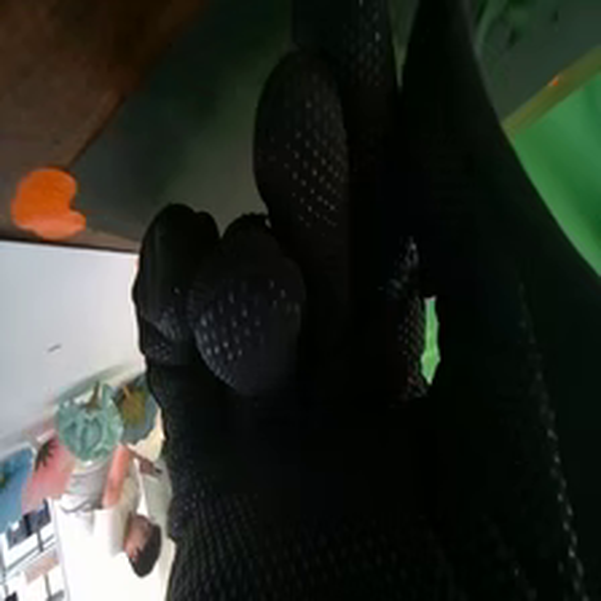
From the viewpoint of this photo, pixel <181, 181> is 0.125 meters away.
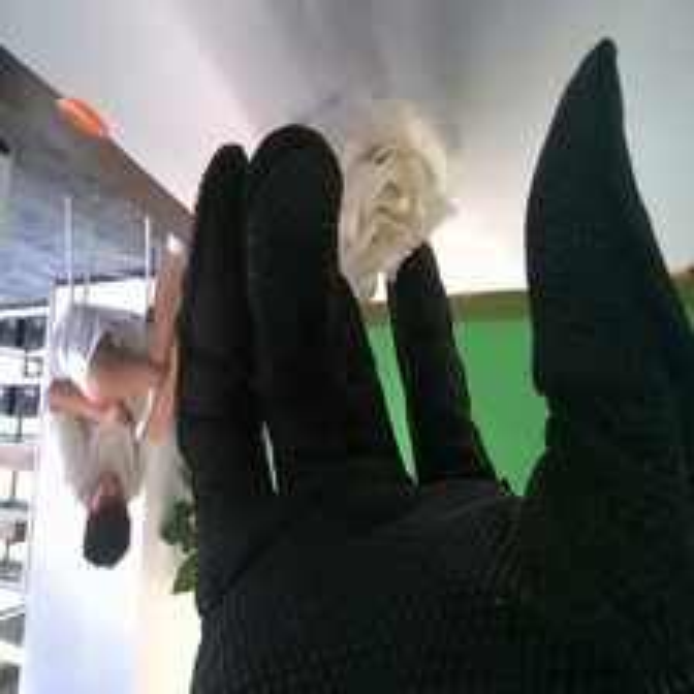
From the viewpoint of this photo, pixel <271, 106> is 0.141 meters away.
